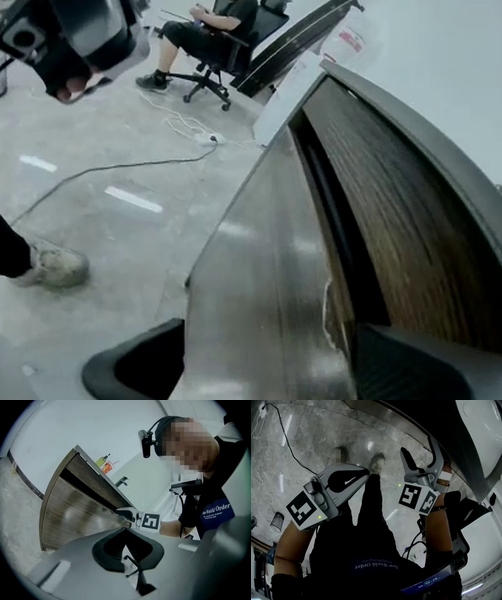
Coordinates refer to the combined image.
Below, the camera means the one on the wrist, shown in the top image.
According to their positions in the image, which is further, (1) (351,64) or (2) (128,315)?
(1) (351,64)

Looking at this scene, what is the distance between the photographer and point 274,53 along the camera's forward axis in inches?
82.21

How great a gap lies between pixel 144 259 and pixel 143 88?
145.6cm

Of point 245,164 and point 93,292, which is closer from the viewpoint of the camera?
point 93,292

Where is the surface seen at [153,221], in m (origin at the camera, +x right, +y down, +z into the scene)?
(-0.430, 0.087, 0.801)

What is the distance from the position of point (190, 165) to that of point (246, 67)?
107.8 cm

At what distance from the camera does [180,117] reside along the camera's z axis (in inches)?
55.18

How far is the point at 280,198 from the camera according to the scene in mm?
152

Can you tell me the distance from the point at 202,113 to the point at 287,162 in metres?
1.66

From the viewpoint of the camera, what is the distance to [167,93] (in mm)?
1537

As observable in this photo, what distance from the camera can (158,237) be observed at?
2.511 ft

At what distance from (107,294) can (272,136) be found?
1.59 metres

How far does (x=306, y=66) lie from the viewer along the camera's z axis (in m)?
1.25

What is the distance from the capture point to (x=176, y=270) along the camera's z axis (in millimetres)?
713

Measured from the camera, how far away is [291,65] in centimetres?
217.9

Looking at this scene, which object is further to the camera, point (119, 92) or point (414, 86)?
point (119, 92)

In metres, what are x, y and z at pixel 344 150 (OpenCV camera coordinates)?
(0.069, -0.039, 0.134)
